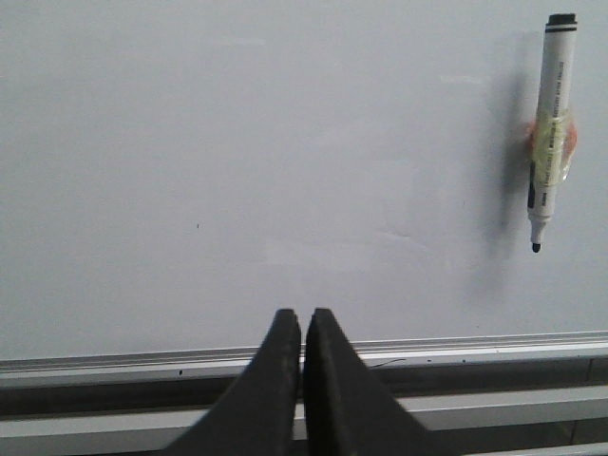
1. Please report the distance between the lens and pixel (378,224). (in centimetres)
Roughly 28.9 centimeters from the viewpoint.
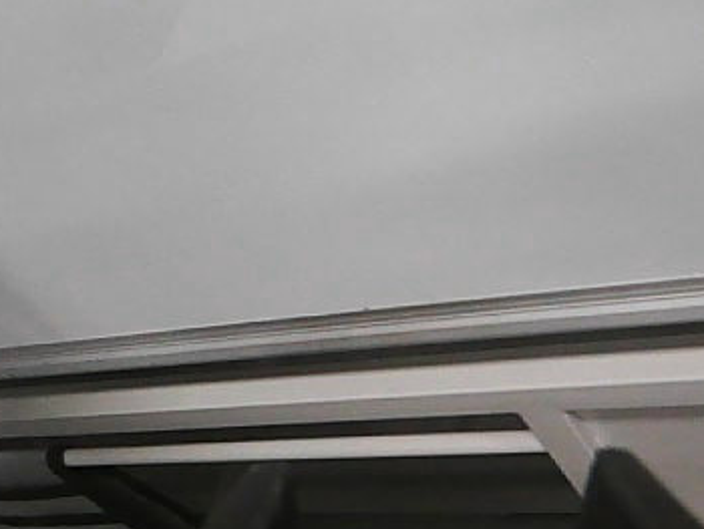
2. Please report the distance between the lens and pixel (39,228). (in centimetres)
Roughly 37.4 centimeters from the viewpoint.
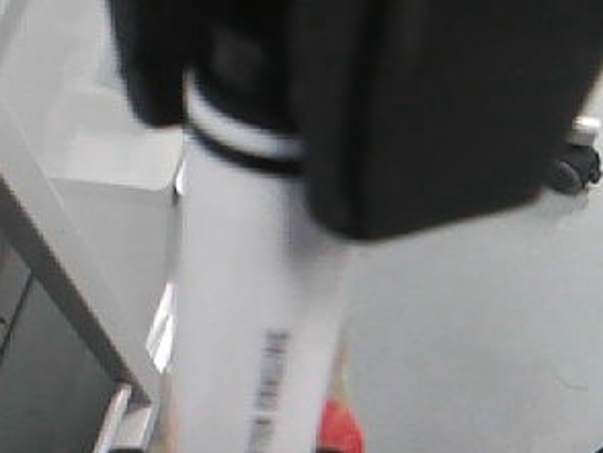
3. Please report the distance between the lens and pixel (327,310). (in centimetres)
Roughly 8.1 centimeters from the viewpoint.
